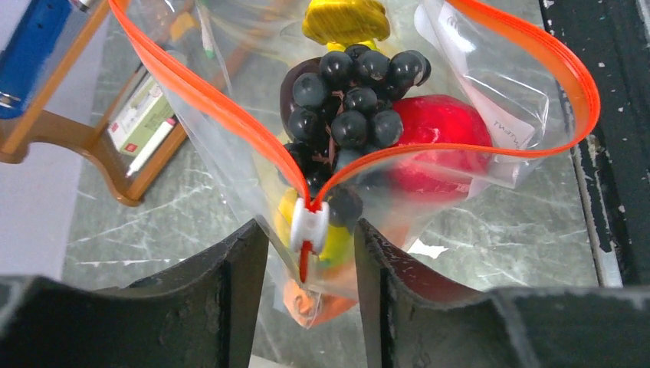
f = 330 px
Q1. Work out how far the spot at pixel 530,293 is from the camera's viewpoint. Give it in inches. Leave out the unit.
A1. 1.3

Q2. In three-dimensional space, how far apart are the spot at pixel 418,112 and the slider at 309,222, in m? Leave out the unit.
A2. 0.116

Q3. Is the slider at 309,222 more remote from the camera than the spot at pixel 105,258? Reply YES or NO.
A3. NO

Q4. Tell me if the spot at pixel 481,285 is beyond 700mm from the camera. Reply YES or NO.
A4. NO

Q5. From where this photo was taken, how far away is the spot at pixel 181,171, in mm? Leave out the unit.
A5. 463

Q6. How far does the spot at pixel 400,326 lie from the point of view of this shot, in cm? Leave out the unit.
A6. 6.3

